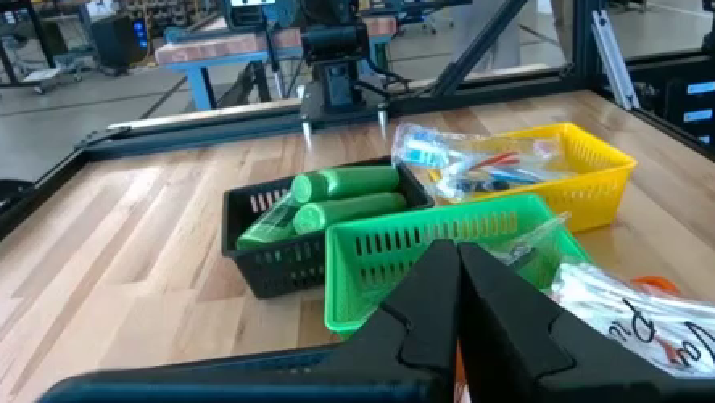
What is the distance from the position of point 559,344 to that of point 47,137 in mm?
4486

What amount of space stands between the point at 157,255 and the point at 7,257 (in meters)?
0.162

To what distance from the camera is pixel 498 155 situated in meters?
0.419

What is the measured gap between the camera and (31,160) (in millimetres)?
3601

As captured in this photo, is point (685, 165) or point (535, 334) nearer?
point (535, 334)

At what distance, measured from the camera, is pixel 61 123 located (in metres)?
4.162

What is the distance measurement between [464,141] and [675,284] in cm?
19.1

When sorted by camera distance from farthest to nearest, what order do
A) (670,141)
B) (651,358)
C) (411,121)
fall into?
(411,121) > (670,141) > (651,358)

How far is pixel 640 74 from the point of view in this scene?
72.7cm

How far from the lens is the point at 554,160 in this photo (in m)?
0.446

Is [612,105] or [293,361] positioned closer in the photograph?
[293,361]

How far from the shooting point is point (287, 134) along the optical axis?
753mm

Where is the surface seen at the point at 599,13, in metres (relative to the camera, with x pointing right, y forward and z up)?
(0.335, 0.682, 0.259)

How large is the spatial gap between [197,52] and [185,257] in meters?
1.427

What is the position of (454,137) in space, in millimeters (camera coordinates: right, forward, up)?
(84, 438, 54)

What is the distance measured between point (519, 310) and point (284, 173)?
563 mm

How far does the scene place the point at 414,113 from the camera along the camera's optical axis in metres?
0.754

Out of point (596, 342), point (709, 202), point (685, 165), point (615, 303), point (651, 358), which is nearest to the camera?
point (596, 342)

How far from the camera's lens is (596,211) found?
1.318ft

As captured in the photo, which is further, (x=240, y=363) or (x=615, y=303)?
(x=240, y=363)

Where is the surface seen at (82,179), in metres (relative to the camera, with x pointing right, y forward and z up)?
(-0.352, 0.707, 0.029)

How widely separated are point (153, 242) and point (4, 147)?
4104 millimetres

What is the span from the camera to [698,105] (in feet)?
2.419
